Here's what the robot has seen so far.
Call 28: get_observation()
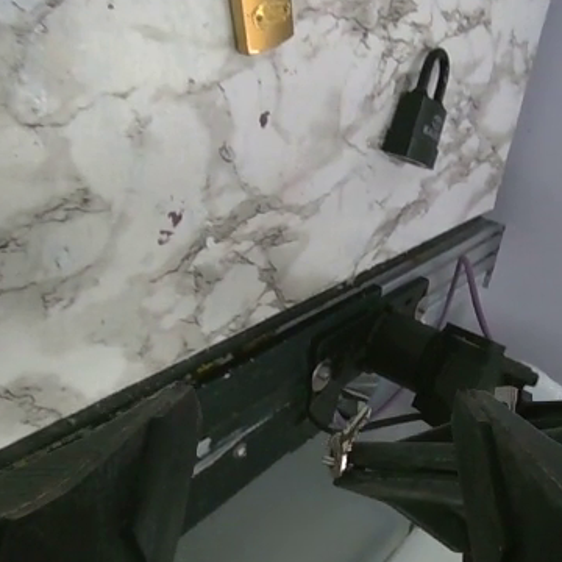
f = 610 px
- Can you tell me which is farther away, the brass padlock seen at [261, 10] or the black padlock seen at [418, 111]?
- It's the black padlock.
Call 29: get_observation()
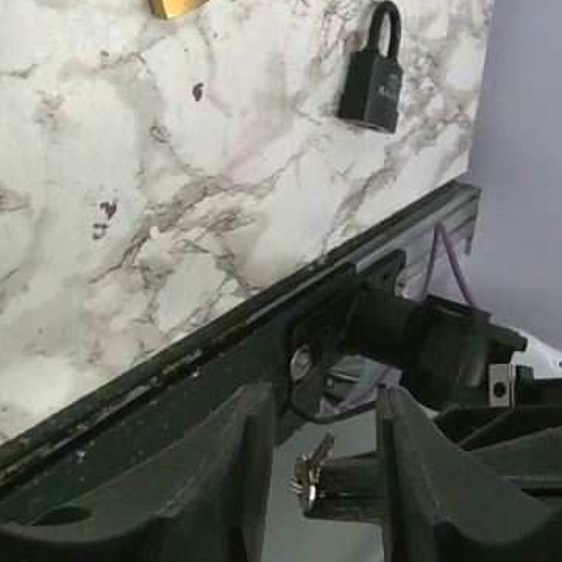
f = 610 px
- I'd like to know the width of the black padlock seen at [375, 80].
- About 41 millimetres, judging by the image.
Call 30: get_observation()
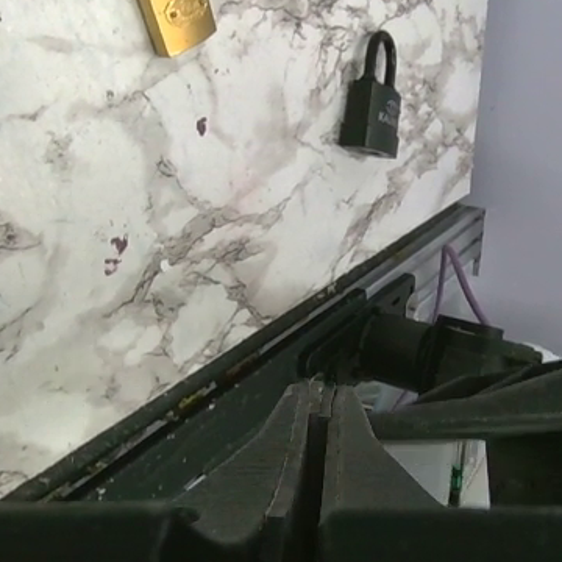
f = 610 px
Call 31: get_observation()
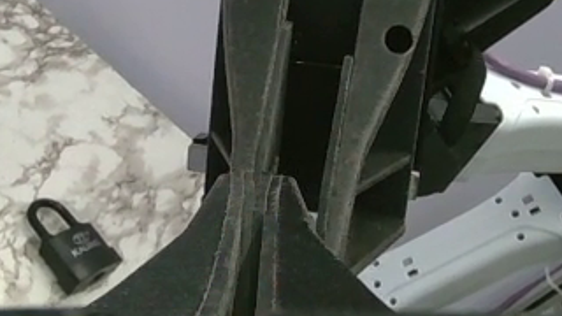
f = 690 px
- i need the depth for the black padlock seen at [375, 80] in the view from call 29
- I'd estimate 431 millimetres.
